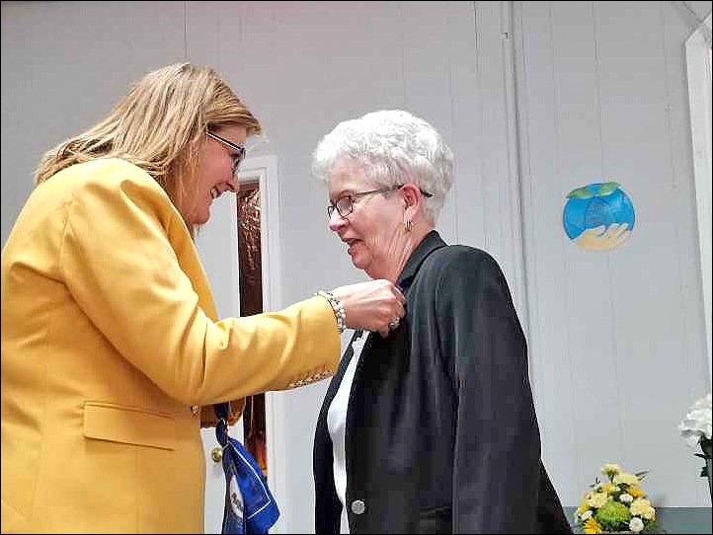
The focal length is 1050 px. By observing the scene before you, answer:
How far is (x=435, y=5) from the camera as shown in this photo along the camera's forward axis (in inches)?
95.3

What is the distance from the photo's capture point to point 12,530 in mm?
1180

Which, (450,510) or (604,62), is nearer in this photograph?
(450,510)

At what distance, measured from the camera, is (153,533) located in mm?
1214

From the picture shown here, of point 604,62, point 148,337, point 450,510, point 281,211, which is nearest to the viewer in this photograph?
point 148,337

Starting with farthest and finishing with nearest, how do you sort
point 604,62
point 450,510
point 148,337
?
point 604,62
point 450,510
point 148,337

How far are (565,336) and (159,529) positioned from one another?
3.48ft

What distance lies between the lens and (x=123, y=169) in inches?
48.7

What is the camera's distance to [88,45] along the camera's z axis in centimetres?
289

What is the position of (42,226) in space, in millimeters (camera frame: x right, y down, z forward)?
(-363, -47, 1211)

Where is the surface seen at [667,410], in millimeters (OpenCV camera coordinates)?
(560, 257, 1888)

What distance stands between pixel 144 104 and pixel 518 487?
0.71m

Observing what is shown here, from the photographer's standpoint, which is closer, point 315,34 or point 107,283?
point 107,283

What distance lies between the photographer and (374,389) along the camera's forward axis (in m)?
1.52

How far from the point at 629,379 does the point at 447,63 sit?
0.74 meters

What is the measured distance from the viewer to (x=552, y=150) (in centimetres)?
212

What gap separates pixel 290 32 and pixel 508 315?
1097mm

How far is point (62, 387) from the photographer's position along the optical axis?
1.21 metres

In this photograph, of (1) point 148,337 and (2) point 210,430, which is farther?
(2) point 210,430

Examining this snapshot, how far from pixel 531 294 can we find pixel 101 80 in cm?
137

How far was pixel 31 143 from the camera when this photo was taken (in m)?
3.38

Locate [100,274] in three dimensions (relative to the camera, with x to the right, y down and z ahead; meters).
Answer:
(-0.29, 0.01, 1.18)

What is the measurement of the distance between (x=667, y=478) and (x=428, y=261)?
627 mm
